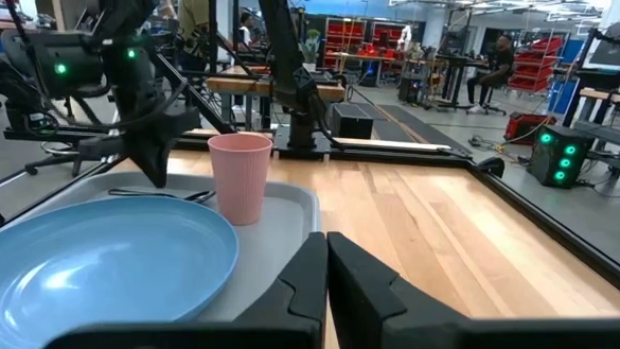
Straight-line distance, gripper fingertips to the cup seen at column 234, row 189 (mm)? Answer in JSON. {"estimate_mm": 337}
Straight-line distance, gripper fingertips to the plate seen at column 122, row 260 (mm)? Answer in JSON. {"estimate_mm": 328}
